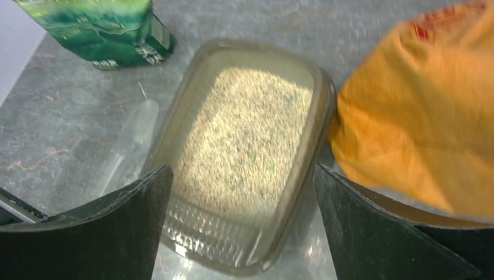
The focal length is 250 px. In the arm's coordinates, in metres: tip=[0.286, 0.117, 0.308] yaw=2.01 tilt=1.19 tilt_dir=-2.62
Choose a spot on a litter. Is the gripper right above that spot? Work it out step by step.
Litter: pixel (244, 141)
Going straight down, the gripper lands at: (279, 201)
Error right in the picture: about -0.058 m
Error up in the picture: about 0.110 m
Picture right, in the arm's axes = (cos(yaw), sin(yaw)) = (cos(2.01), sin(2.01)) = (-0.425, 0.905)
Picture up, in the arm's axes = (-sin(yaw), cos(yaw)) = (-0.905, -0.425)
Move = error right * picture right + error up * picture up = -0.058 * (-0.425, 0.905) + 0.110 * (-0.905, -0.425) = (-0.075, -0.099) m
New position = tip + move = (0.286, 0.117) + (-0.075, -0.099) = (0.211, 0.018) m
Length of the move = sqrt((-0.075)^2 + (-0.099)^2) = 0.124 m
Lined up (within 0.02 m)? 0.124 >= 0.02, so no
